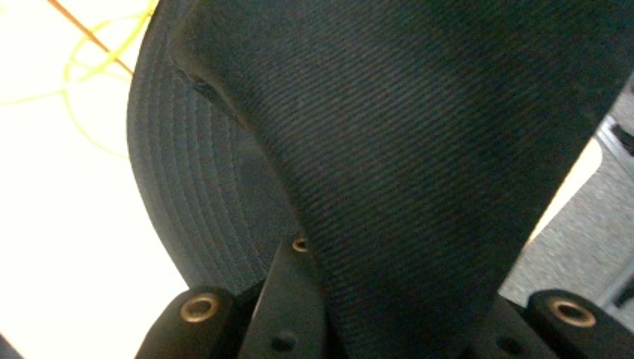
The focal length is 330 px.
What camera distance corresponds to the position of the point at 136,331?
1.046 ft

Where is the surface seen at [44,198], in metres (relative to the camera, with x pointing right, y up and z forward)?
(-0.268, -0.018, 0.317)

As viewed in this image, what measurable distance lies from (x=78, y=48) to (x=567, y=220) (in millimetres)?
1348

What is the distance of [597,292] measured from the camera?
1071mm

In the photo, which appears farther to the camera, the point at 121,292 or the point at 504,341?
the point at 121,292

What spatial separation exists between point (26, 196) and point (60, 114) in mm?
87

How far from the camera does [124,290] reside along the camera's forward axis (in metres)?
0.320

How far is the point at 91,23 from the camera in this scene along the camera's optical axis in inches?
13.16

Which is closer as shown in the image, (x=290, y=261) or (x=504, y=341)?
(x=504, y=341)

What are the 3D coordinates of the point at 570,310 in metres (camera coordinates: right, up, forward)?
(0.050, -0.026, 0.063)

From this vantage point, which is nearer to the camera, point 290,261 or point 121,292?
point 290,261

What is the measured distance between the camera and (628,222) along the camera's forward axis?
1.098m

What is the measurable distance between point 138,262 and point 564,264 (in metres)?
1.265

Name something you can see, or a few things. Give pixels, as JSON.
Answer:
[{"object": "fabric", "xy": [419, 150]}]

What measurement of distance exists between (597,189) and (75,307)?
1433mm

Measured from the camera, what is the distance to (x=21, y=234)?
31.3 centimetres

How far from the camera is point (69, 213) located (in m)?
0.319

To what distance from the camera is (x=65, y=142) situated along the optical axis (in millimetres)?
323
